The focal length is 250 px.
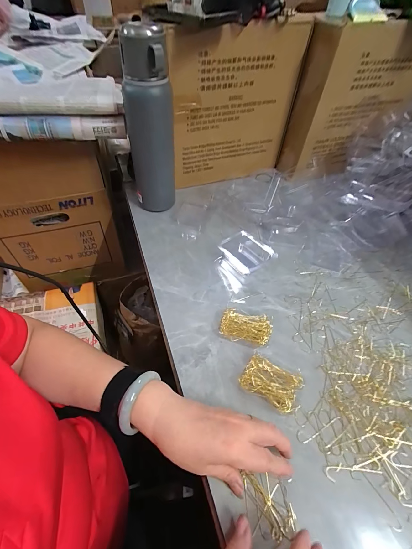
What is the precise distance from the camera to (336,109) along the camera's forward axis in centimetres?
59.7

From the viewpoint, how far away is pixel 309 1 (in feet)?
2.27

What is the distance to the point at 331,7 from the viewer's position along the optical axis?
53.3 cm

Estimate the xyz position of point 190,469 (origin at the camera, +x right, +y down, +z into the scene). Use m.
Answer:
(-0.015, 0.187, 0.217)

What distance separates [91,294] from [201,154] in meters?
0.50

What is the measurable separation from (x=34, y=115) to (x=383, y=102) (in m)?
0.71

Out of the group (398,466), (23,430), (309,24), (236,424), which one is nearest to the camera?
(23,430)

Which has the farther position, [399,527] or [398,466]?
[398,466]

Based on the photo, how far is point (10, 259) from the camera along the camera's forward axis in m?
0.69

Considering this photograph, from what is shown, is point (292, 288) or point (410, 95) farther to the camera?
point (410, 95)

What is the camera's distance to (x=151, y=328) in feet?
2.38

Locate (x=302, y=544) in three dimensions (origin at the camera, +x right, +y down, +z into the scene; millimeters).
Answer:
(80, 227, 189)

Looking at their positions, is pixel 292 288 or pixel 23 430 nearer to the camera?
pixel 23 430

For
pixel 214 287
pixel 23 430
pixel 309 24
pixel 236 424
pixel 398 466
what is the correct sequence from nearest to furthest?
pixel 23 430 → pixel 236 424 → pixel 398 466 → pixel 214 287 → pixel 309 24

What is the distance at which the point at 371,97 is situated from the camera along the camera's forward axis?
0.61 m

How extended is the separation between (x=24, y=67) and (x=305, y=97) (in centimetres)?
76.1

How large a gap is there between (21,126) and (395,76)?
2.421ft

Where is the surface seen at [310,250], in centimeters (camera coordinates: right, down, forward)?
(20.2, -4.0, 51.6)

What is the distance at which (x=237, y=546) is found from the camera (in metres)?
0.20

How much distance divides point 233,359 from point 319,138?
1.811ft

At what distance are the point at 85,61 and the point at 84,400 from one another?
1.01 meters

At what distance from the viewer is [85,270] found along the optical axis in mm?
802

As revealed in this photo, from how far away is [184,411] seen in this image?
0.23 metres
